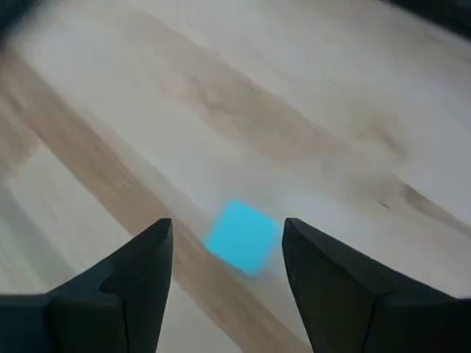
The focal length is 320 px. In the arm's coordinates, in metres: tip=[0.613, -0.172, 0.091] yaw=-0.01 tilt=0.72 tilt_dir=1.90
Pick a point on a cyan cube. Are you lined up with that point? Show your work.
Cyan cube: at (243, 236)
Where the gripper would land, going straight down: (249, 249)
Offset right in the image ≈ -0.002 m
Offset up in the image ≈ 0.006 m
Image right, in the arm's axes = (cos(yaw), sin(yaw)) = (cos(-0.01), sin(-0.01)) = (1.000, -0.010)
Image up, in the arm's axes = (-sin(yaw), cos(yaw)) = (0.010, 1.000)
Move = offset right * image right + offset up * image up = -0.002 * (1.000, -0.010) + 0.006 * (0.010, 1.000) = (-0.002, 0.006) m
Target = tip + move = (0.613, -0.172) + (-0.002, 0.006) = (0.611, -0.166) m
Length of the move = sqrt((-0.002)^2 + 0.006^2) = 0.006 m
Lined up (within 0.02 m)? 0.006 < 0.02, so yes
